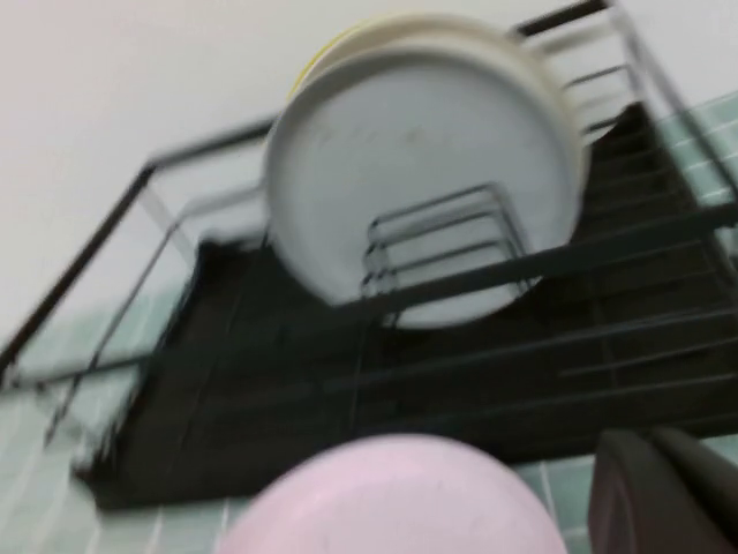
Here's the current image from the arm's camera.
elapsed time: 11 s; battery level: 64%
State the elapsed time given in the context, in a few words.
11 seconds
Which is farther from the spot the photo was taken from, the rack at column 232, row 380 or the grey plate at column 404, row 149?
The rack.
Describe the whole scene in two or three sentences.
A black wire dish rack stands against a pale wall on a light bluish-green surface, with pale round plates standing upright in it. In the foreground, a pink rounded object, likely a plate, is next to a dark gripper part at the lower right. The picture is blurry and tilted.
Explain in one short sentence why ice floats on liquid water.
Ice floats because it is less dense than liquid water.
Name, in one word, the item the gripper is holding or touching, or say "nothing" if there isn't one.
Plate
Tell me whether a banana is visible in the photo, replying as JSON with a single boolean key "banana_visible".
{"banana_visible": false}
